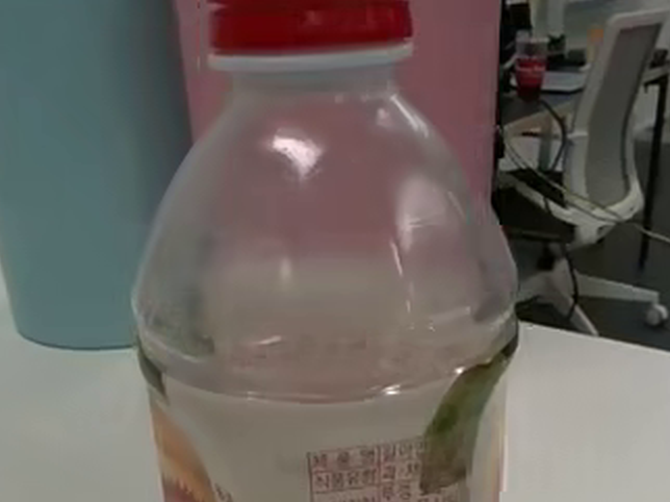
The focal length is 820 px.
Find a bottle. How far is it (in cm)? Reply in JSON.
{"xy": [327, 338], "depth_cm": 11.9}
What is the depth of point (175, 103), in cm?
45.0
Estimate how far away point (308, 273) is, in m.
0.118
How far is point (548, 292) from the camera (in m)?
2.468
